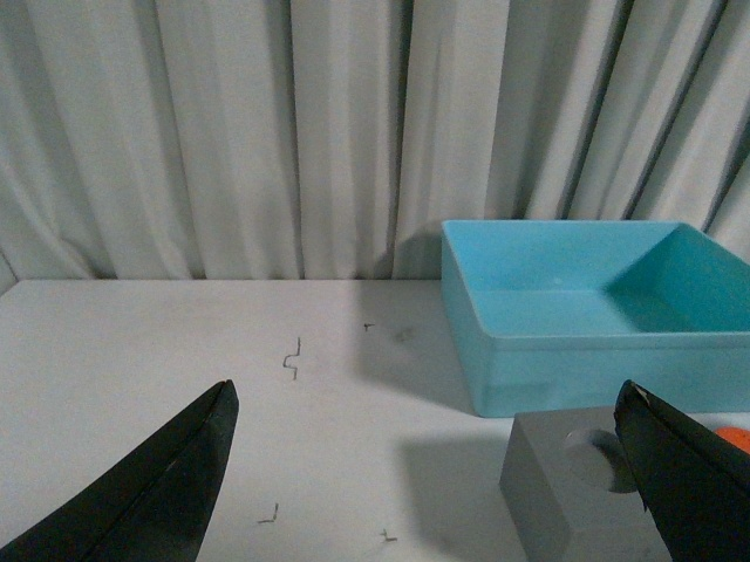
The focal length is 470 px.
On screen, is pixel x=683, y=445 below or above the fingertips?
In the shot, pixel x=683, y=445 is below the fingertips.

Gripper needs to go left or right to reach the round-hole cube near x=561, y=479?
For the round-hole cube near x=561, y=479, it's right.

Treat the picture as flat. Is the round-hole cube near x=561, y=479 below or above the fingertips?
The round-hole cube near x=561, y=479 appears below the fingertips in the picture.

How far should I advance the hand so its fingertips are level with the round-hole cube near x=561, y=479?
Around 10.9 cm forward.

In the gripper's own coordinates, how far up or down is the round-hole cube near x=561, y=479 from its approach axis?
Go 17.3 cm down.

